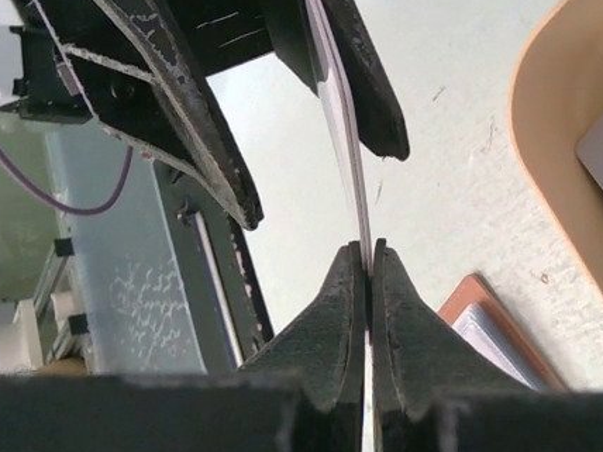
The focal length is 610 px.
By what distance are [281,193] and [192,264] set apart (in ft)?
0.576

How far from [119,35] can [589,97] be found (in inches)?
6.58

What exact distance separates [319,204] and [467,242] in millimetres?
129

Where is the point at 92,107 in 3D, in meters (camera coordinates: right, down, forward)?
(-0.056, -0.032, 0.171)

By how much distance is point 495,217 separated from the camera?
274mm

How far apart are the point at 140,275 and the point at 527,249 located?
0.529 meters

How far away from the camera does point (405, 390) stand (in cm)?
6.7

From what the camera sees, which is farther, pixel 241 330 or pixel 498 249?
pixel 241 330

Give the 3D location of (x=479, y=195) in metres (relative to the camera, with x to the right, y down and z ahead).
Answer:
(0.085, -0.015, 0.281)

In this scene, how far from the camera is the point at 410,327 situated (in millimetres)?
92

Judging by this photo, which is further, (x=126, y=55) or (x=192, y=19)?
(x=192, y=19)

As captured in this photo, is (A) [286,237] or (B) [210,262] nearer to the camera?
(A) [286,237]

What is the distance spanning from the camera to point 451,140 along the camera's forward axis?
29.2 centimetres

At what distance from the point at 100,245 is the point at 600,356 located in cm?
70.8

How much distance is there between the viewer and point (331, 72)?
0.128m

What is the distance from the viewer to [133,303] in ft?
2.421

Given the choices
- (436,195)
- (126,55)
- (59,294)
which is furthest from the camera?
(59,294)

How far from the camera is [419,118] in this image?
0.310m

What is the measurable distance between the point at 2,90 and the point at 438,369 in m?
0.483

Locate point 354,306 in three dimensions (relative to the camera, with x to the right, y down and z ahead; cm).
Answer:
(0.9, 1.3, 10.2)

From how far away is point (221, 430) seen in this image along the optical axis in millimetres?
33

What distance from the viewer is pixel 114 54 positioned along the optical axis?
0.515 feet

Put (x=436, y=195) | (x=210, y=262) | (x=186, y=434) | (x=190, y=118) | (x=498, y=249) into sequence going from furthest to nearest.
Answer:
(x=210, y=262), (x=436, y=195), (x=498, y=249), (x=190, y=118), (x=186, y=434)
